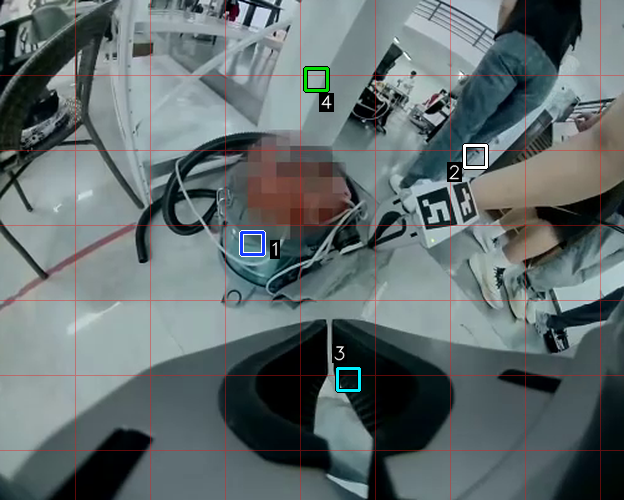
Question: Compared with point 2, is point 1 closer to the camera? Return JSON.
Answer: {"value": true}

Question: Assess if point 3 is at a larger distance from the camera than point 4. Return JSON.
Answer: {"value": false}

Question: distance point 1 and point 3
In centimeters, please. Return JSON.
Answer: {"value_cm": 35.8}

